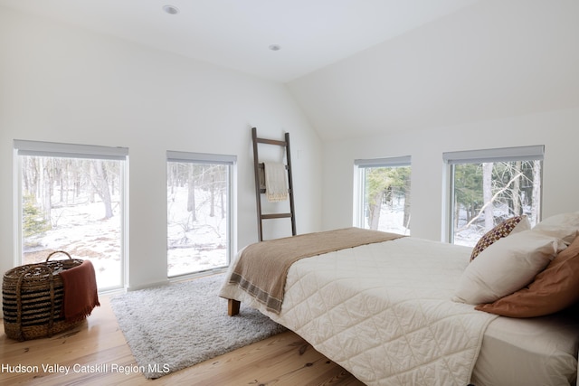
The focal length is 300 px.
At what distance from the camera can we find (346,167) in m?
4.18

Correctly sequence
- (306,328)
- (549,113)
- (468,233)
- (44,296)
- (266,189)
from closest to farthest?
(306,328)
(44,296)
(549,113)
(468,233)
(266,189)

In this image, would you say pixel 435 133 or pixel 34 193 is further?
pixel 435 133

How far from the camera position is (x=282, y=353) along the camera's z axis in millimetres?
1904

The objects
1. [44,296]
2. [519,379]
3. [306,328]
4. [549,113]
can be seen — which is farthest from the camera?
[549,113]

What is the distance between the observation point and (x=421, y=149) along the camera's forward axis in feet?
11.1

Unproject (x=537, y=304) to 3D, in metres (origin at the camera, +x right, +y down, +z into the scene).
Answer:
(0.82, 0.37, 1.00)

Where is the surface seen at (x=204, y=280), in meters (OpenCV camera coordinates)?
(-0.91, 0.93, 3.22)

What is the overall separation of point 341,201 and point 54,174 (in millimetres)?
3212

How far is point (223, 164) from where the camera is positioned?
3.58 metres

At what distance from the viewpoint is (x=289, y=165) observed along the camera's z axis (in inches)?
156

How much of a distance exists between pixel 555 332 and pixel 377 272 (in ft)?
2.47

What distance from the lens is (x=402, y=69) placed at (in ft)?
9.59

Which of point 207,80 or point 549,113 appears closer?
point 549,113

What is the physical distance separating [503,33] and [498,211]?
5.22ft

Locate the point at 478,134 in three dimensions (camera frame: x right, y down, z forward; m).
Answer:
(1.82, -0.57, 2.92)

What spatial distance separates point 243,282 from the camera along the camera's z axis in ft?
7.09

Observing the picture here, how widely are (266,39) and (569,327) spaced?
278cm

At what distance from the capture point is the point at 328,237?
2576 millimetres

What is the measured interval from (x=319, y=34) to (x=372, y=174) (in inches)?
79.7

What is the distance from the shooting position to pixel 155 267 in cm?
307

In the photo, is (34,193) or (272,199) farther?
(272,199)

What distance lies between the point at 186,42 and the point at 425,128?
2.61 metres
